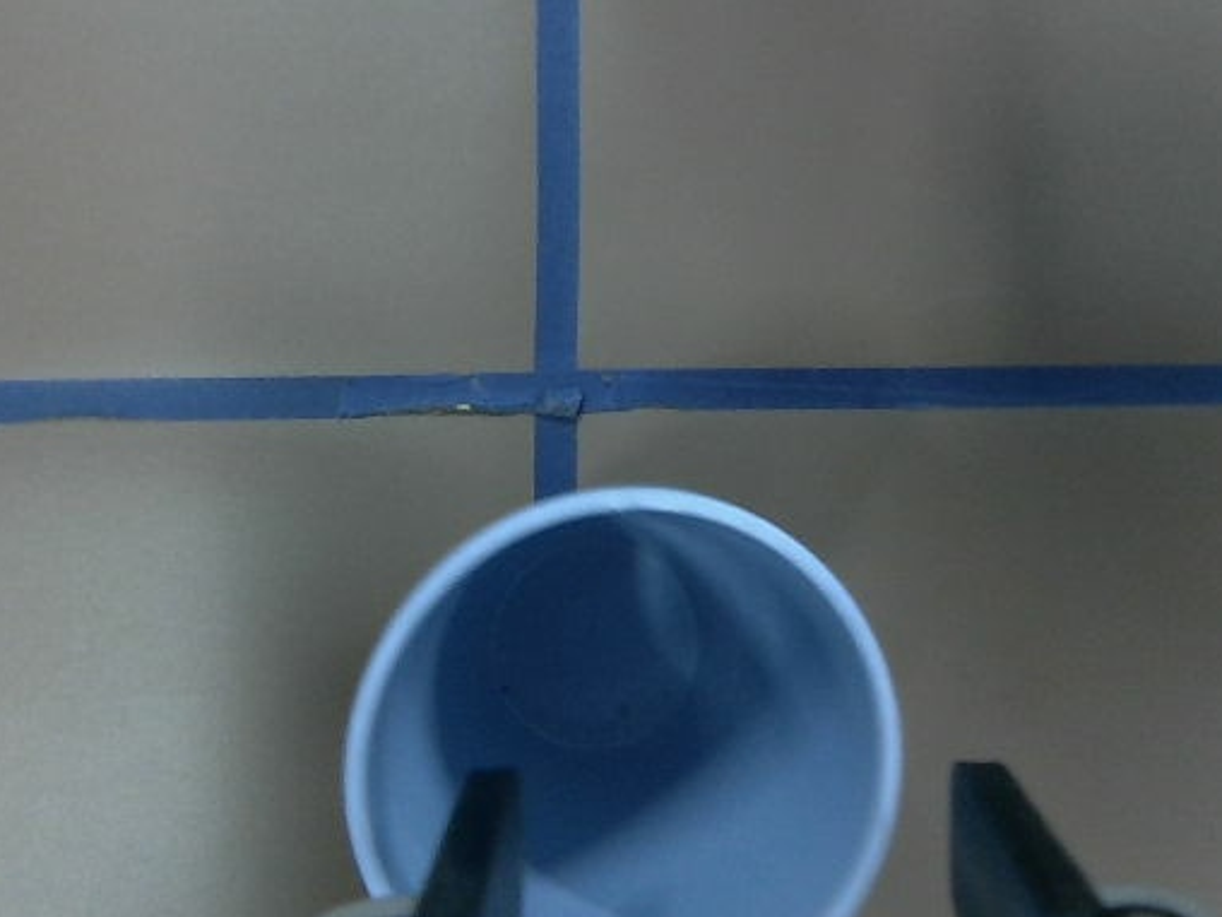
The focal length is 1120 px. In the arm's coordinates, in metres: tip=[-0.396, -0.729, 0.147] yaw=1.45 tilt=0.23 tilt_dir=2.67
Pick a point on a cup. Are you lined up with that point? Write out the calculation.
Cup: at (648, 651)
Where the gripper would land: (659, 692)
Gap right in the picture ≈ -0.002 m
Gap up in the picture ≈ 0.011 m
Picture right, in the arm's axes = (cos(yaw), sin(yaw)) = (cos(1.45), sin(1.45)) = (0.121, 0.993)
Picture up, in the arm's axes = (-sin(yaw), cos(yaw)) = (-0.993, 0.121)
Move = gap right × picture right + gap up × picture up = -0.002 × (0.121, 0.993) + 0.011 × (-0.993, 0.121) = (-0.011, -0.001) m
Target = tip + move = (-0.396, -0.729) + (-0.011, -0.001) = (-0.407, -0.730) m
Length of the move = √((-0.011)² + (-0.001)²) = 0.011 m
Lined up (within 0.02 m)? 0.011 < 0.02, so yes
